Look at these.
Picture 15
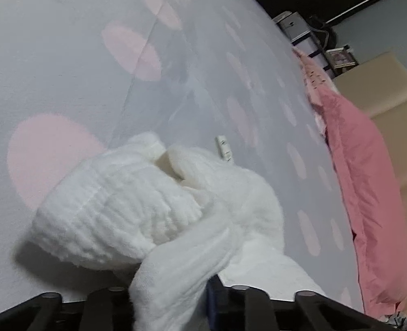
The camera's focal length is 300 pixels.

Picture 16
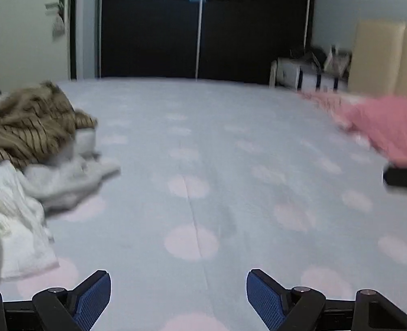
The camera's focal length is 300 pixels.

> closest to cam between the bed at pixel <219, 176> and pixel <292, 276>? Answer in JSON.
{"result": "pixel <292, 276>"}
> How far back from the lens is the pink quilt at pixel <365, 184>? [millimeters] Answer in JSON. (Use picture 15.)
{"result_mm": 765}
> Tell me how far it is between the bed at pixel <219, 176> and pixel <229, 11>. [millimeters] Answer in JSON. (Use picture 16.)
{"result_mm": 2077}
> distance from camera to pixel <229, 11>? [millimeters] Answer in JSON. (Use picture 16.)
{"result_mm": 2206}
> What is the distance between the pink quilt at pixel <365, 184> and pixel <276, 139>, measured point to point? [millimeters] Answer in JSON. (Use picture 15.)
{"result_mm": 450}
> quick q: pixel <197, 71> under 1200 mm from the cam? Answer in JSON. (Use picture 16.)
{"result": false}
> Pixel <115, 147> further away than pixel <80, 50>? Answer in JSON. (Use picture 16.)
{"result": false}
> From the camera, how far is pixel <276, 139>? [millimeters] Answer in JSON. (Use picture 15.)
{"result_mm": 479}
